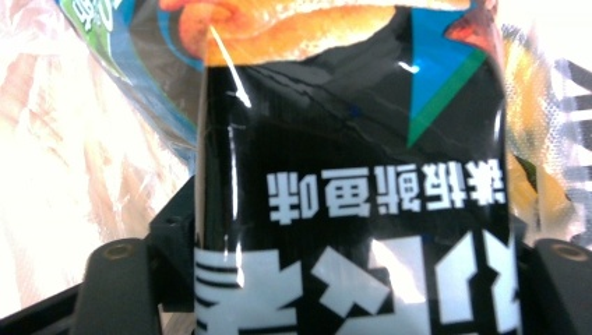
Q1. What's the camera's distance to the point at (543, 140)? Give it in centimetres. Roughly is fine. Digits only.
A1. 13

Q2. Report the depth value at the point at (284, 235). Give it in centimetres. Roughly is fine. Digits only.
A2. 6

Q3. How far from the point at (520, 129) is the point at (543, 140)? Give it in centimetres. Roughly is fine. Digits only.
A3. 1

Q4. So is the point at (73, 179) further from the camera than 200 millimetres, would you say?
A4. No.

